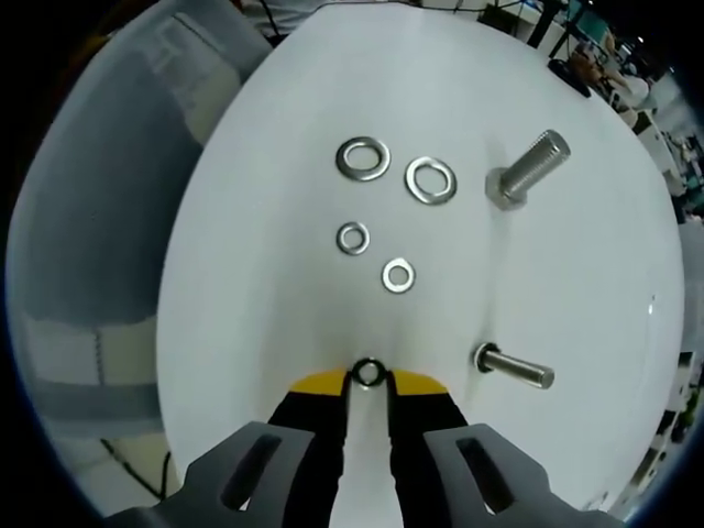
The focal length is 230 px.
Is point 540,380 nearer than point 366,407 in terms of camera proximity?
Yes

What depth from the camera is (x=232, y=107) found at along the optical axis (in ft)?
0.503

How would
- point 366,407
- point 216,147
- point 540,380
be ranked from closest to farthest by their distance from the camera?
point 540,380, point 366,407, point 216,147

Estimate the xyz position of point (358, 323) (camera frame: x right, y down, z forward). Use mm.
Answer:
(-1, 30, 125)

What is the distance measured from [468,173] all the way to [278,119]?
14.8cm

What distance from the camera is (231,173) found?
14.1 centimetres

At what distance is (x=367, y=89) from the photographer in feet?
0.497

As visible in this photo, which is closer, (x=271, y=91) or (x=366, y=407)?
(x=366, y=407)

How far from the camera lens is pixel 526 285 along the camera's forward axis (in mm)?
127

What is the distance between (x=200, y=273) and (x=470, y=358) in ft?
0.593

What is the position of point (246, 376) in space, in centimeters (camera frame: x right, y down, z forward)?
(-7.0, 6.7, 12.1)

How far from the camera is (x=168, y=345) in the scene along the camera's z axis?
12.3 centimetres

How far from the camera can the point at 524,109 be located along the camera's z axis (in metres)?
0.153

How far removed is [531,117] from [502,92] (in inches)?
1.57

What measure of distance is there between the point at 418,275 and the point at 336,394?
7.9 cm

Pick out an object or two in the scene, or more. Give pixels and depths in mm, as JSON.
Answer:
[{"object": "small bolt", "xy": [514, 369], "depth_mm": 84}]

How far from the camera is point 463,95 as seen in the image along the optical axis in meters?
0.152

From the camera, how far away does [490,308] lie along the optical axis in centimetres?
12.5
